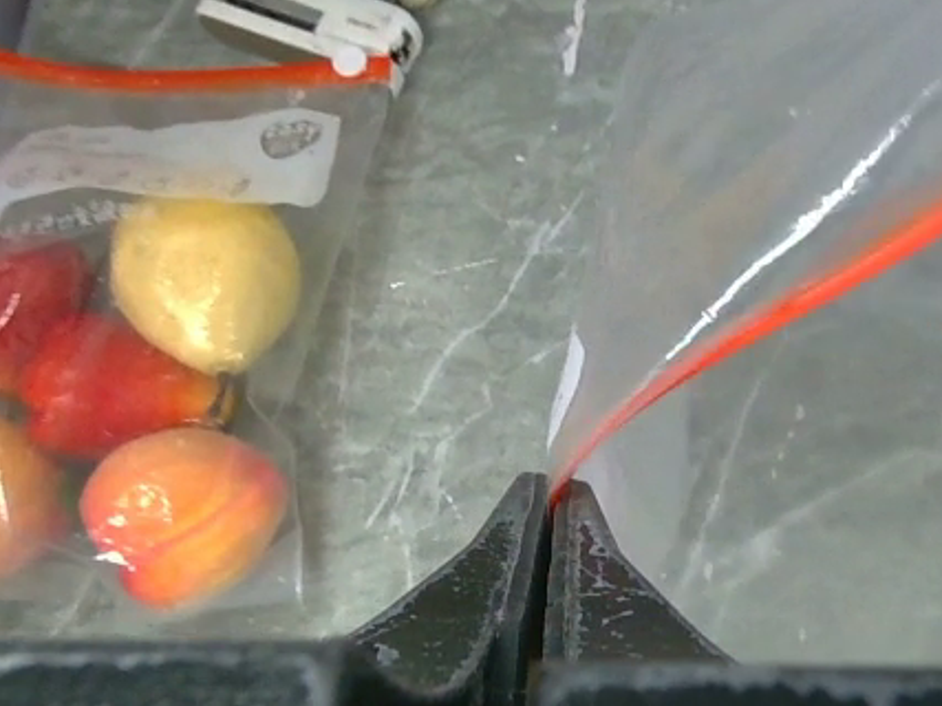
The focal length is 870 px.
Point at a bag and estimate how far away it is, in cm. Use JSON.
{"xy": [118, 239], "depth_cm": 34.5}
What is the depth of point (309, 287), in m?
0.41
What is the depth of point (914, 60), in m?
0.43
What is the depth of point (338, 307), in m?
0.41
